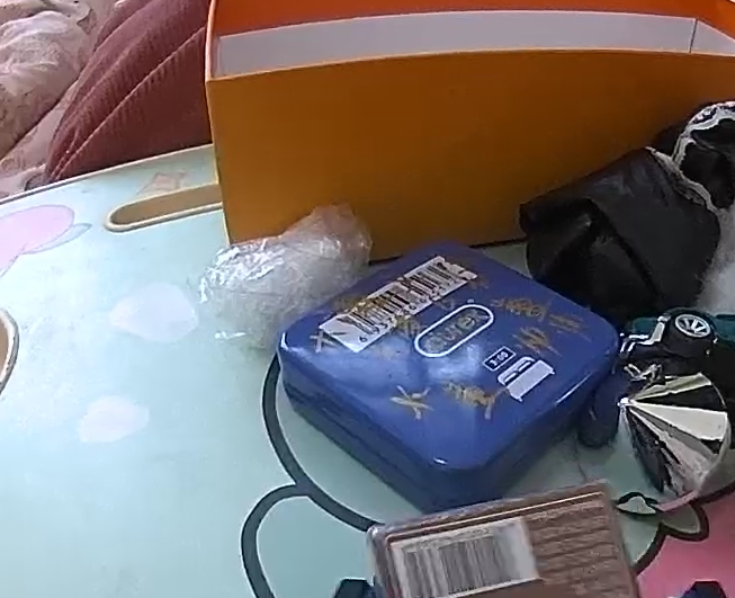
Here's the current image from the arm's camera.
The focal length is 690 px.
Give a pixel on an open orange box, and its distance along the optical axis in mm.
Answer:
(529, 117), 192 mm
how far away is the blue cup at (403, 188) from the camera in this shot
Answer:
I can't see the blue cup here.
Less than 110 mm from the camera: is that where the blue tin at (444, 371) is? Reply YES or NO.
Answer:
NO
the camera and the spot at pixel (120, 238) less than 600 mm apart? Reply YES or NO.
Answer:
YES
